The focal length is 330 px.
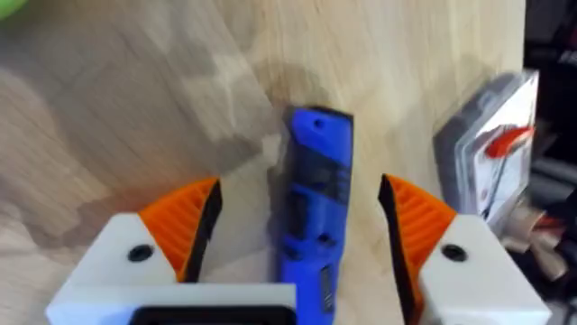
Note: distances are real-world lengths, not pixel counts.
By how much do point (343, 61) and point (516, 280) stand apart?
0.537 ft

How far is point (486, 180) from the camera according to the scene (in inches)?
14.32

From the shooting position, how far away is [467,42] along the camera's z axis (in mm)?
313

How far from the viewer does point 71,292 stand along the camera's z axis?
0.323 feet

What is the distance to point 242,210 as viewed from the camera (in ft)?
0.729

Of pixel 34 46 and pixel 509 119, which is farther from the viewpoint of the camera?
pixel 509 119

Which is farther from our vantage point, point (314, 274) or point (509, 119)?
point (509, 119)

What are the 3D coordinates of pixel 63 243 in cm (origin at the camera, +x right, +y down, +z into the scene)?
(-11.2, 4.2, 16.1)

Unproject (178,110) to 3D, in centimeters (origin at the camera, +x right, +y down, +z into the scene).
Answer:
(-5.9, -2.4, 17.1)

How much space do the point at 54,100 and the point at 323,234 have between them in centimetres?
16.3

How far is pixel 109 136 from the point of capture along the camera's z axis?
156mm

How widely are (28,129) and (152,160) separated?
0.053 m

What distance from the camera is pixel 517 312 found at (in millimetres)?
98

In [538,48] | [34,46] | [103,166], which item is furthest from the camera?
[538,48]

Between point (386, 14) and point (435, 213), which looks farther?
point (386, 14)

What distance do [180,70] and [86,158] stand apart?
60 mm

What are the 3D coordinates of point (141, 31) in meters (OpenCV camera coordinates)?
(-0.067, -0.057, 0.147)

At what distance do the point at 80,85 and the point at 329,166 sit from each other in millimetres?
135

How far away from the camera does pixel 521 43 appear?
1.257 feet

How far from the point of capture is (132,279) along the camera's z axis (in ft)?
0.338

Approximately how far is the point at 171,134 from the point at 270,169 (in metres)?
0.072

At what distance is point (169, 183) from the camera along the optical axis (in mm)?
183

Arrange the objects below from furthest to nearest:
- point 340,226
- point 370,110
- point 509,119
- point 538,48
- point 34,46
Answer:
point 538,48 → point 509,119 → point 370,110 → point 340,226 → point 34,46
